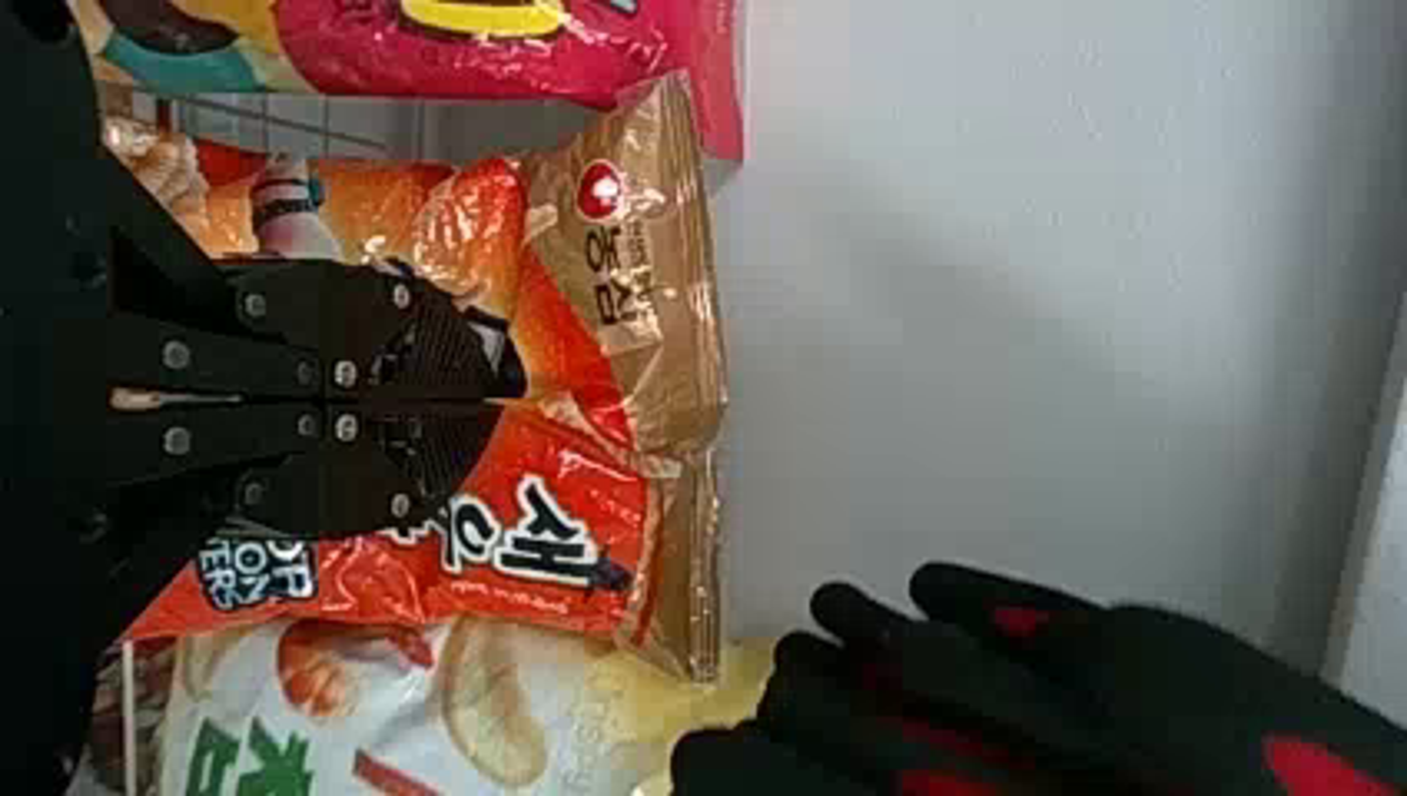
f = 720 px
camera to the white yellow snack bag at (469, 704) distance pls 9.2 inches
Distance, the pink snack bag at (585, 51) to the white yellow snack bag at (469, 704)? 8.0 inches
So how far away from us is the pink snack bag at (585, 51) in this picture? 7.7 inches
